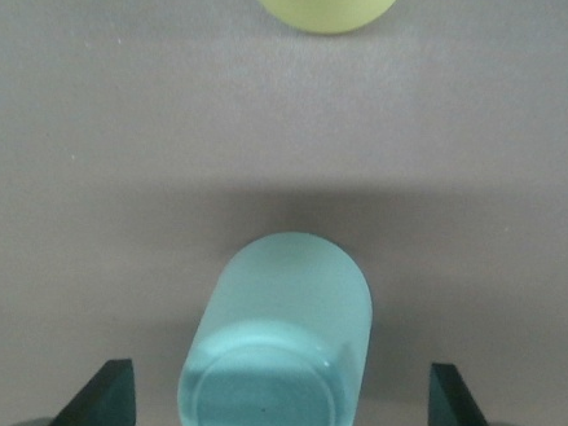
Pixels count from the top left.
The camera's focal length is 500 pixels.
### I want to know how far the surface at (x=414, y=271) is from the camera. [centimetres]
Roughly 22.6 cm.

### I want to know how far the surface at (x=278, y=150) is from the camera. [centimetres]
Roughly 22.4 cm.

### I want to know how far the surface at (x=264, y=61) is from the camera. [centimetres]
Roughly 21.8 cm.

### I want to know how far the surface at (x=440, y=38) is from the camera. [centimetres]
Roughly 20.7 cm.

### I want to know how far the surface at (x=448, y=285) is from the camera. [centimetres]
Roughly 22.5 cm.

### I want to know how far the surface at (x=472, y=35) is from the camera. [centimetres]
Roughly 20.5 cm.

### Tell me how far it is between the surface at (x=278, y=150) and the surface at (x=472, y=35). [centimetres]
Straight line: 9.7 cm.

